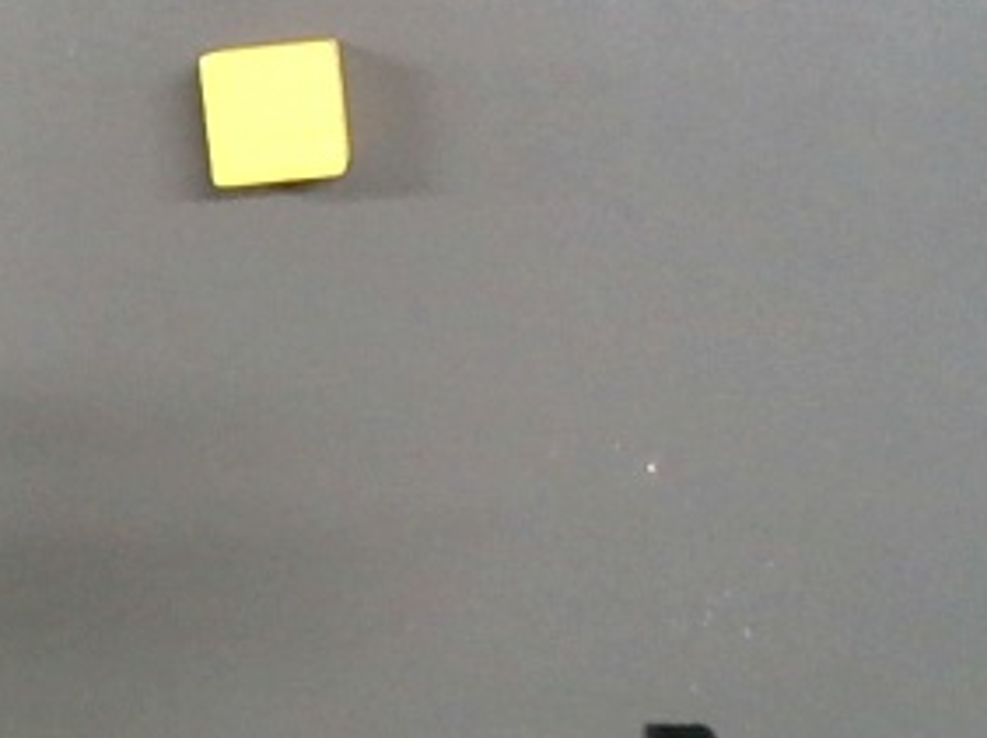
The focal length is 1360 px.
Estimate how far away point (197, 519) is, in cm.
58.9
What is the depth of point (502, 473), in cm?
57.6
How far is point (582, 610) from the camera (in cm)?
58.6
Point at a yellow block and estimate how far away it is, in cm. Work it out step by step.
Location: (278, 131)
Edge pixels: (269, 47), (282, 183)
Apparent size = √((282 − 269)² + (183 − 47)²) = 137 px
Physical size ≈ 5.0 cm
Distance = focal length × physical size ÷ apparent size = 1360 × 5.0 ÷ 137 = 49.6 cm
